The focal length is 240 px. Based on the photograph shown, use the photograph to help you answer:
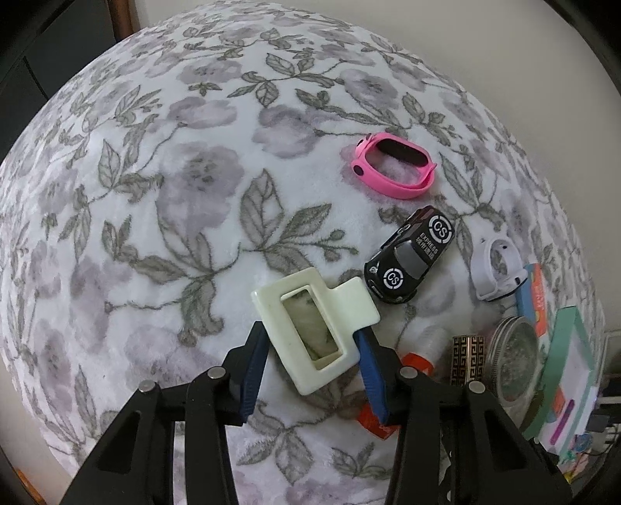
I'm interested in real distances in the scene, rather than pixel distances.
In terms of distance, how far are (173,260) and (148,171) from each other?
0.07 metres

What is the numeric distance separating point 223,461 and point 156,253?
0.12 metres

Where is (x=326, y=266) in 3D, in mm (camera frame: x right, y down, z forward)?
(10, 0, 140)

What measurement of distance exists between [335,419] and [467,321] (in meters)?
0.12

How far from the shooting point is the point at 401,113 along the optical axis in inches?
7.26

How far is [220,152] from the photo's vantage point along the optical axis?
5.76 inches

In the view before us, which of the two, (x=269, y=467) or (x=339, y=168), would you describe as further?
(x=339, y=168)

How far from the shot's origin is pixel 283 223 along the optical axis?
0.14 meters

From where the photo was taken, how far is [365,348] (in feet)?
0.31

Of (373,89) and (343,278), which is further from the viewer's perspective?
(373,89)

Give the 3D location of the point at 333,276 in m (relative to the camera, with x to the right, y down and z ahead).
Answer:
(0.014, 0.005, 0.139)

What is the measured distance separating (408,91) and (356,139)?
0.13 meters

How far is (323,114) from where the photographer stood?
16.8 cm

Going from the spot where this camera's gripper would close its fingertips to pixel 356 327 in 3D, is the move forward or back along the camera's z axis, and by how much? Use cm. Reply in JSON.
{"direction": "back", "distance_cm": 2.2}

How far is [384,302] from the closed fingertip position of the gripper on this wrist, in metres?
0.05

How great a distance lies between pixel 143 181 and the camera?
13.3 centimetres

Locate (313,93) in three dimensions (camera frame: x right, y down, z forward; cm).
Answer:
(0.4, -15.7, 17.4)

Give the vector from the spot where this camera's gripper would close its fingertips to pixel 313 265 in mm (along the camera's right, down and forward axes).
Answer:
(2, -36, 8)

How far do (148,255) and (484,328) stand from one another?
247mm

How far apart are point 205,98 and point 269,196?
0.410ft

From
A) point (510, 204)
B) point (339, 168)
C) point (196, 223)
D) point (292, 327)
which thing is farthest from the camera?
point (510, 204)

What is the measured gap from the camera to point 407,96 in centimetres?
19.5

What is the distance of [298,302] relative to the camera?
10.9cm

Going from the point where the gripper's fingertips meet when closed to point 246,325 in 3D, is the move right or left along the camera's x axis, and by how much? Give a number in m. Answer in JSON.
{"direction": "left", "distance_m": 0.035}

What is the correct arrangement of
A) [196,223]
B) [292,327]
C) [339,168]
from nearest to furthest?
[292,327]
[196,223]
[339,168]

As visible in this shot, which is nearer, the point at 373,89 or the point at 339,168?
the point at 339,168

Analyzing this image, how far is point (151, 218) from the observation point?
129mm
